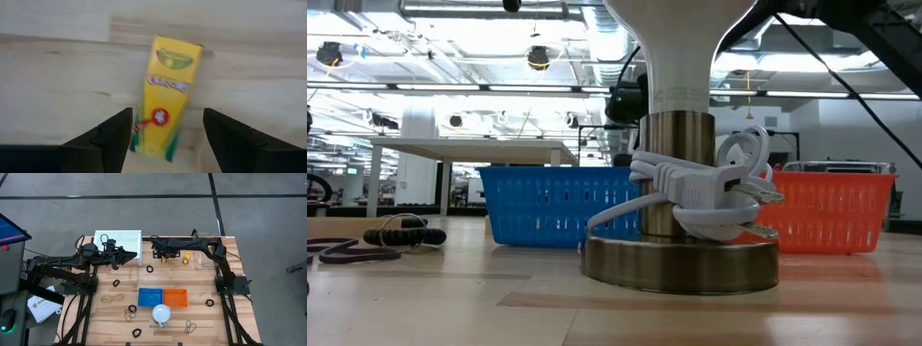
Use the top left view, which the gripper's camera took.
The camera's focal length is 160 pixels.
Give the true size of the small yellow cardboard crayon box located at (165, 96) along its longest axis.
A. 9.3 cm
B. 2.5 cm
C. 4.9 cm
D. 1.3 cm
A
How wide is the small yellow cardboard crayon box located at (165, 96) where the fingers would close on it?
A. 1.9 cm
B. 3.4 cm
B
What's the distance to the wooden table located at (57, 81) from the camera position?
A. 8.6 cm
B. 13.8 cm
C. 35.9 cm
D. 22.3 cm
B
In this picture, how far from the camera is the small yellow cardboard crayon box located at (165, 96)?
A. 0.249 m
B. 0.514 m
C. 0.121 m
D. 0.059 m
C
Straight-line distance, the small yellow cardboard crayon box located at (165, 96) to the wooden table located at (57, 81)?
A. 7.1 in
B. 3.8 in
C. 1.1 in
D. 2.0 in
B
